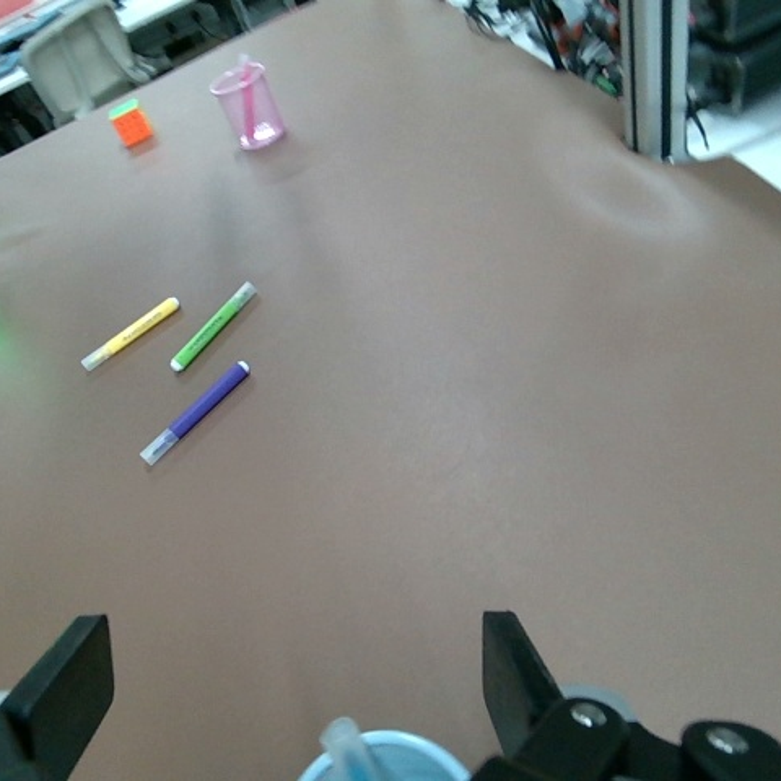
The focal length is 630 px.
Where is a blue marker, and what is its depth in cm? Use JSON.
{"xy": [231, 378], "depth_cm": 60.7}
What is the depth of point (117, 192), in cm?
109.3
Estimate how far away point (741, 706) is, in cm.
30.5
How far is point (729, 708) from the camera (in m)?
0.306
